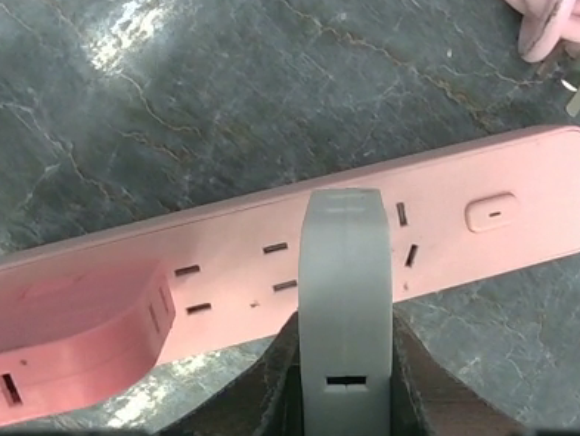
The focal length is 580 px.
the spot at pixel (465, 24) distance to camera (inches): 7.8
the spot at pixel (158, 74) depth from viewpoint (inches): 7.8
estimated depth of the spot at pixel (229, 181) (inches): 8.1
distance from camera to the spot at pixel (245, 283) (inches): 7.2
the spot at pixel (158, 74) to the spot at pixel (185, 349) straight line (inches): 3.6
